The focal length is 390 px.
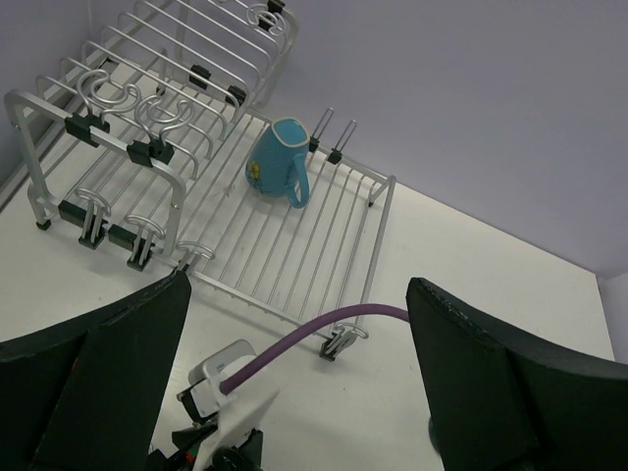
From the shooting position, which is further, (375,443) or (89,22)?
(89,22)

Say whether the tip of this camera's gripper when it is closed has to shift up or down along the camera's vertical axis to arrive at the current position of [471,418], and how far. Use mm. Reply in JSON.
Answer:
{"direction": "down", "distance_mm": 25}

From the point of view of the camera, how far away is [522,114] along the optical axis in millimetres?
587

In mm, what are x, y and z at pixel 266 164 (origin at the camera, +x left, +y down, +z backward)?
(64, -102, -533)

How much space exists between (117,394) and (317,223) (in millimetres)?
566

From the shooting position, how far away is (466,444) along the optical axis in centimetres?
9.2

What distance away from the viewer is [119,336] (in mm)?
97

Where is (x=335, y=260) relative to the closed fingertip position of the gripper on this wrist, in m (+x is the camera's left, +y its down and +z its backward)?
(-0.043, 0.019, -0.487)

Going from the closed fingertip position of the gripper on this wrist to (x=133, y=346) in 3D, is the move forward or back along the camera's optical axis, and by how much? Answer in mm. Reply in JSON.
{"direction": "back", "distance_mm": 44}

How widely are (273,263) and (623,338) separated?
0.80m

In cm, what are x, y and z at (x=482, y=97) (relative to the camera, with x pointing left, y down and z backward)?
(-25.6, -21.2, -57.6)

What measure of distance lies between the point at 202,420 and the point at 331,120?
1.804ft

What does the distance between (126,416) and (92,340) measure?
29 mm

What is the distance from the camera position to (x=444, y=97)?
58.9cm

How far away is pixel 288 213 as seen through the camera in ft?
2.11

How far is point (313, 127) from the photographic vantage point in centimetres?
69.0

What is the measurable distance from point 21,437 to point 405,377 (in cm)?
58.8

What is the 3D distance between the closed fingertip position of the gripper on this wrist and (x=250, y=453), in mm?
194

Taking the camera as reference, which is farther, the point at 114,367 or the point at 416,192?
the point at 416,192

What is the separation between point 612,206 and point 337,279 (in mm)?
547

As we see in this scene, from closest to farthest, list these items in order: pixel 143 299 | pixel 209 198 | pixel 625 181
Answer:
pixel 143 299 → pixel 209 198 → pixel 625 181

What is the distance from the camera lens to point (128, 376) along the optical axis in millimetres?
102

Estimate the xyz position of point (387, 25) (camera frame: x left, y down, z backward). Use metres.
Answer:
(-0.101, -0.287, -0.514)

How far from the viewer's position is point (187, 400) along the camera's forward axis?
0.23 metres

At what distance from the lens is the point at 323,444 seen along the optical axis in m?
0.50

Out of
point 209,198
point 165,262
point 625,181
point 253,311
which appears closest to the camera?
point 165,262

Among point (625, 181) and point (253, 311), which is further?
point (625, 181)
